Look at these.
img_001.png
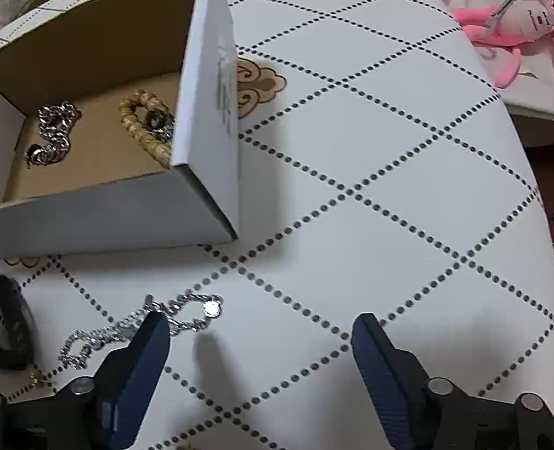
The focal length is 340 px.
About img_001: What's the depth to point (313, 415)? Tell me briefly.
Point (313, 415) is at a depth of 13 centimetres.

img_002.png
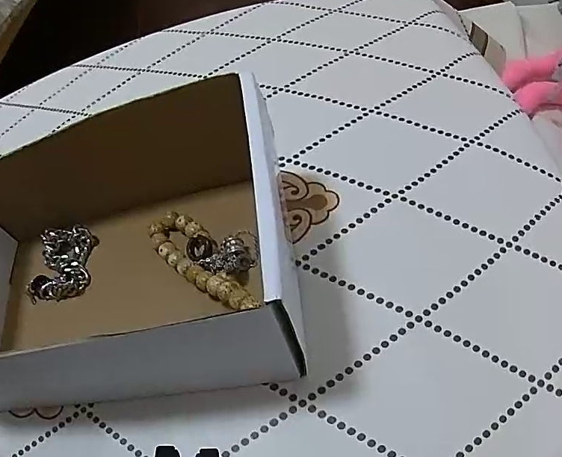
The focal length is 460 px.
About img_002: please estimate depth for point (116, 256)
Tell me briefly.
By my estimate, point (116, 256) is 24 centimetres from the camera.

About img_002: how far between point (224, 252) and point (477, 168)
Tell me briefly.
The estimated distance from point (477, 168) to point (224, 252) is 15 centimetres.

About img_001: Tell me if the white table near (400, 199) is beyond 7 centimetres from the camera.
yep

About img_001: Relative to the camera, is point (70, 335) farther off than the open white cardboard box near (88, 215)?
yep

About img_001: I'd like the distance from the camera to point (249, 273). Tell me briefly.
From the lens, point (249, 273) is about 15 centimetres away.

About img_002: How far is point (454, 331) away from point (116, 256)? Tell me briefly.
The distance of point (454, 331) from point (116, 256) is about 18 centimetres.

